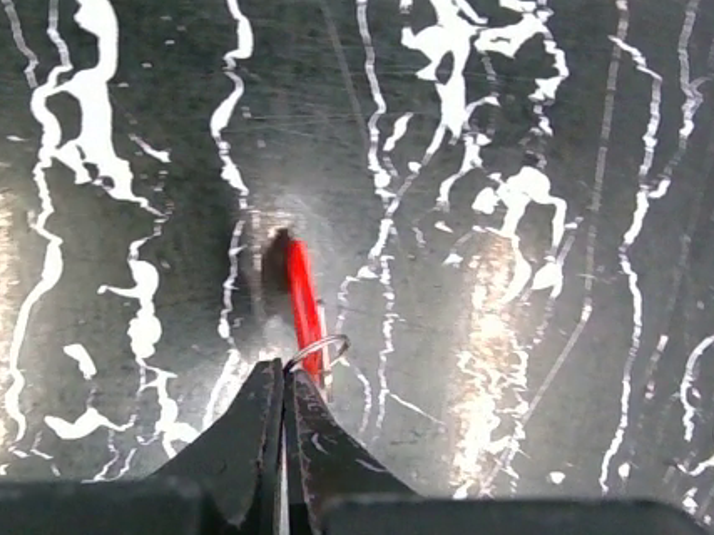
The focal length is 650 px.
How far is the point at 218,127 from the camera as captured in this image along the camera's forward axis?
178mm

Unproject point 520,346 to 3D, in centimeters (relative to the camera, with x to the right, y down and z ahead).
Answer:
(5.3, 2.6, 21.9)

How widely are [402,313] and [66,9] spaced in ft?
0.416

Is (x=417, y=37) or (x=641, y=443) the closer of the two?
(x=417, y=37)

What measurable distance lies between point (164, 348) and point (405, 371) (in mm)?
76

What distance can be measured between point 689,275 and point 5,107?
21.9 centimetres

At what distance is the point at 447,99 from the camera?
0.639 ft

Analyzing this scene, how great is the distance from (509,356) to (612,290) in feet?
0.136

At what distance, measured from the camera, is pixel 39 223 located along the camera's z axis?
17.0 centimetres

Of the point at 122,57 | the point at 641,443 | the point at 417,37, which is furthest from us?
the point at 641,443

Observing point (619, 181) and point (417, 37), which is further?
point (619, 181)

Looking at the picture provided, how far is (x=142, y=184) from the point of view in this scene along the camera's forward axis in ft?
0.576

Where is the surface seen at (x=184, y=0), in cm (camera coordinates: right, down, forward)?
(-4.5, -7.0, 17.0)

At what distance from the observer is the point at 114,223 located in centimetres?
17.6

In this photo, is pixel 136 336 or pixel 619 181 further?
pixel 619 181

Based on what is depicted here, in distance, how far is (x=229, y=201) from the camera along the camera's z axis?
7.21 inches

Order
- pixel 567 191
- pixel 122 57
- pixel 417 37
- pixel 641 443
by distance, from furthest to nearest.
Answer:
pixel 641 443
pixel 567 191
pixel 417 37
pixel 122 57

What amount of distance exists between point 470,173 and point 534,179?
0.070 ft

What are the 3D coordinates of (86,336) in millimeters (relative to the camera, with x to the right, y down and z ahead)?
(-77, 20, 179)

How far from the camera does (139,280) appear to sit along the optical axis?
0.180 m

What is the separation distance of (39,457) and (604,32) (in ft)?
0.691

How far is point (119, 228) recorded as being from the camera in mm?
176

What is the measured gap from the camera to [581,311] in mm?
222
